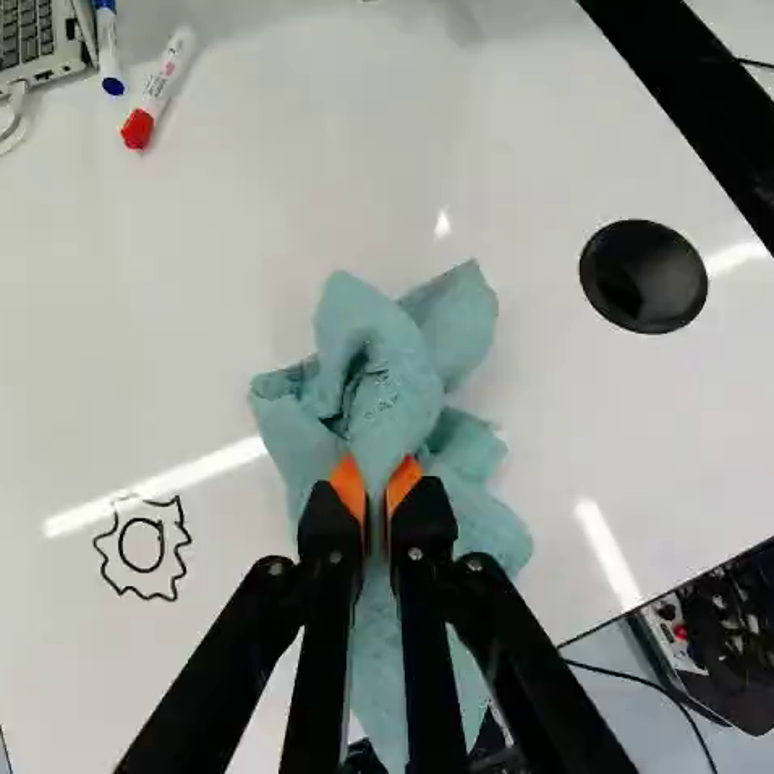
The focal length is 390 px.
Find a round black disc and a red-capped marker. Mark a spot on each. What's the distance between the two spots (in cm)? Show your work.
Round black disc: at (645, 274), depth: about 27.4 cm
Red-capped marker: at (159, 89), depth: about 31.1 cm
Offset in the image plane: about 40.4 cm
Depth offset = 31.1 - 27.4 = 3.7 cm
Total distance = sqrt(offset in the image plane^2 + depth offset^2) = sqrt(40.4^2 + 3.7^2) = 40.6 cm
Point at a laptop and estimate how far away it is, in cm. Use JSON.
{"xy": [5, 38], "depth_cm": 33.2}
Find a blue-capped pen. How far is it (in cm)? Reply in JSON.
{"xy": [110, 47], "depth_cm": 32.3}
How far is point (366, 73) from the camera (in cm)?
32.3
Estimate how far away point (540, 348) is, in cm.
26.6
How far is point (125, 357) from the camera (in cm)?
27.6
